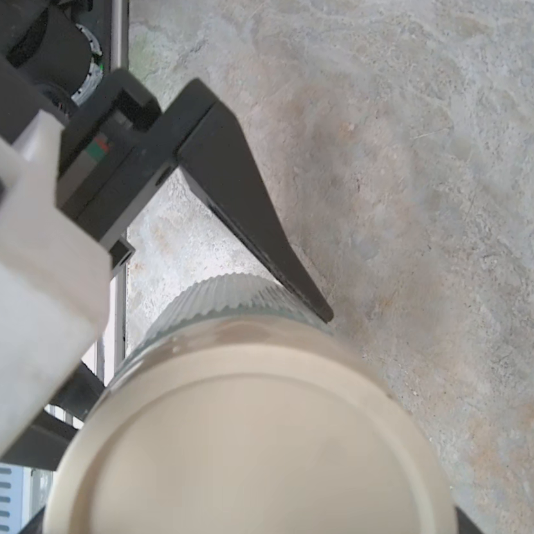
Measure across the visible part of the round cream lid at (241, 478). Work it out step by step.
Actual span ≈ 6.9 cm
Opposite edges: (54, 478), (444, 478)
Span in pixels = 444 - 54 = 390 px
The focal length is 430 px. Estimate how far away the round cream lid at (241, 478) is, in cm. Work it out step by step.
Distance from the camera = focal length * actual span / span in pixels = 430 * 6.9 / 390 = 7.6 cm
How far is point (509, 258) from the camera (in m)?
0.272
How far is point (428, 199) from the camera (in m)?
0.291
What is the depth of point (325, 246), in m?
0.310
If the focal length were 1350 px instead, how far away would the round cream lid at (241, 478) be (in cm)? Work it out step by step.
Distance from the camera = focal length * actual span / span in pixels = 1350 * 6.9 / 390 = 23.9 cm
